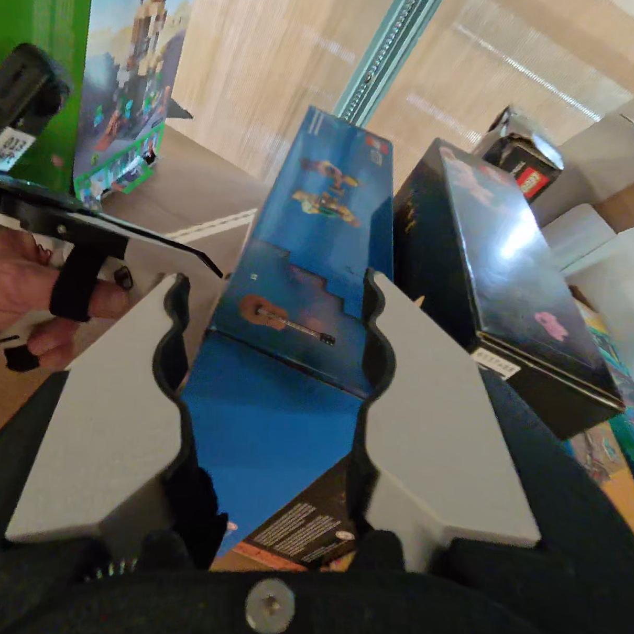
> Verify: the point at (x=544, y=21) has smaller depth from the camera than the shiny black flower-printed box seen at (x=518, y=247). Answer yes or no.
no
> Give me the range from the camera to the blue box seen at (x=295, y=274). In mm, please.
166 millimeters
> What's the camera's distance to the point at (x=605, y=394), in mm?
151 millimeters
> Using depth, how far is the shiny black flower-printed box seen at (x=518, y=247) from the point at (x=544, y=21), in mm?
475 millimeters
